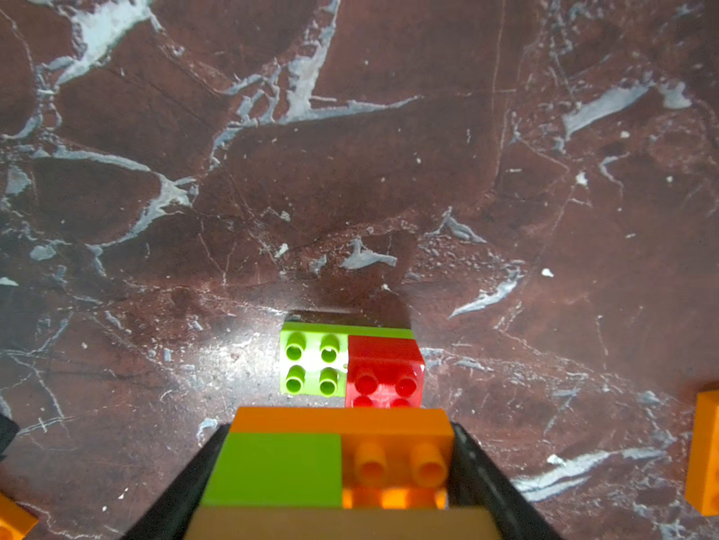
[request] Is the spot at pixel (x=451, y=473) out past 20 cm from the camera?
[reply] No
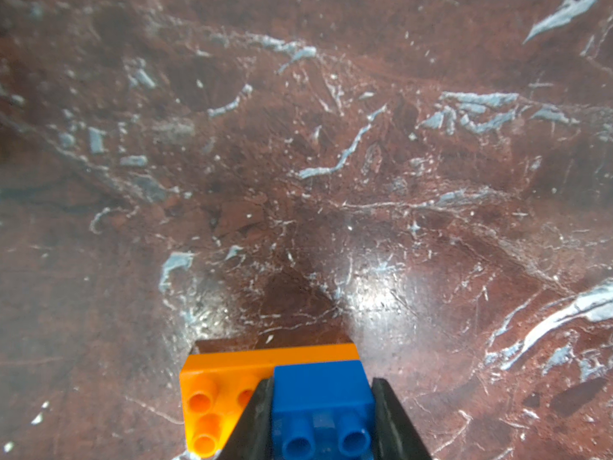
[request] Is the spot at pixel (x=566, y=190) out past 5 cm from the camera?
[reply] Yes
